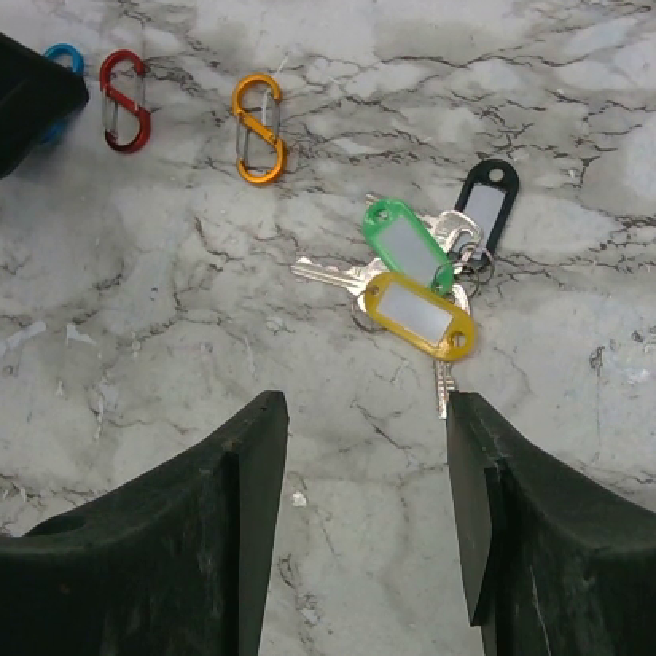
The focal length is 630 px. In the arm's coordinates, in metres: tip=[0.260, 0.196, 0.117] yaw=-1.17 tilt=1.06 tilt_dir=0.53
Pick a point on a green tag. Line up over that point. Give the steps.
Green tag: pixel (397, 234)
Going straight down, the gripper lands at: (432, 413)
Offset right in the picture ≈ -0.012 m
Offset up in the picture ≈ 0.071 m
Picture right, in the arm's axes = (cos(yaw), sin(yaw)) = (cos(-1.17), sin(-1.17)) = (0.390, -0.921)
Picture up, in the arm's axes = (-sin(yaw), cos(yaw)) = (0.921, 0.390)
Move = offset right × picture right + offset up × picture up = -0.012 × (0.390, -0.921) + 0.071 × (0.921, 0.390) = (0.061, 0.039) m
Goal = tip + move = (0.260, 0.196) + (0.061, 0.039) = (0.321, 0.235) m
Distance to move = √(0.061² + 0.039²) = 0.072 m
Lined up before moving (within 0.02 m)? 0.072 ≥ 0.02, so no
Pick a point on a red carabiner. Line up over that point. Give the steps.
Red carabiner: pixel (113, 99)
Going straight down, the gripper lands at: (432, 413)
Offset right in the picture ≈ -0.147 m
Offset up in the picture ≈ 0.148 m
Picture right, in the arm's axes = (cos(yaw), sin(yaw)) = (cos(-1.17), sin(-1.17)) = (0.390, -0.921)
Picture up, in the arm's axes = (-sin(yaw), cos(yaw)) = (0.921, 0.390)
Move = offset right × picture right + offset up × picture up = -0.147 × (0.390, -0.921) + 0.148 × (0.921, 0.390) = (0.079, 0.193) m
Goal = tip + move = (0.260, 0.196) + (0.079, 0.193) = (0.339, 0.389) m
Distance to move = √(0.079² + 0.193²) = 0.209 m
Lined up before moving (within 0.02 m)? 0.209 ≥ 0.02, so no
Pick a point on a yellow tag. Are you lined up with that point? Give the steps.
Yellow tag: pixel (411, 311)
Going straight down, the gripper lands at: (432, 413)
Offset right in the picture ≈ -0.007 m
Offset up in the picture ≈ 0.040 m
Picture right, in the arm's axes = (cos(yaw), sin(yaw)) = (cos(-1.17), sin(-1.17)) = (0.390, -0.921)
Picture up, in the arm's axes = (-sin(yaw), cos(yaw)) = (0.921, 0.390)
Move = offset right × picture right + offset up × picture up = -0.007 × (0.390, -0.921) + 0.040 × (0.921, 0.390) = (0.034, 0.022) m
Goal = tip + move = (0.260, 0.196) + (0.034, 0.022) = (0.294, 0.218) m
Distance to move = √(0.034² + 0.022²) = 0.040 m
Lined up (within 0.02 m)? 0.040 ≥ 0.02, so no
